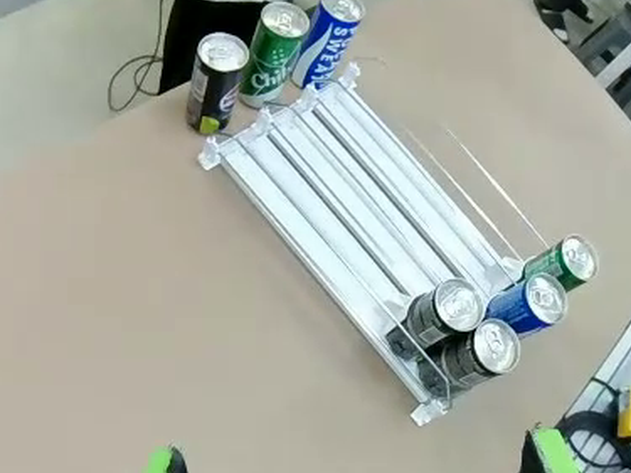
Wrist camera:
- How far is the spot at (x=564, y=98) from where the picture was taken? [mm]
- 943 millimeters
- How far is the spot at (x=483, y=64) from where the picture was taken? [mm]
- 902 millimeters
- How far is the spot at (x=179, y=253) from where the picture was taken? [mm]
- 615 millimeters
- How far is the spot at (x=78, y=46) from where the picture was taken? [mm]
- 1745 millimeters
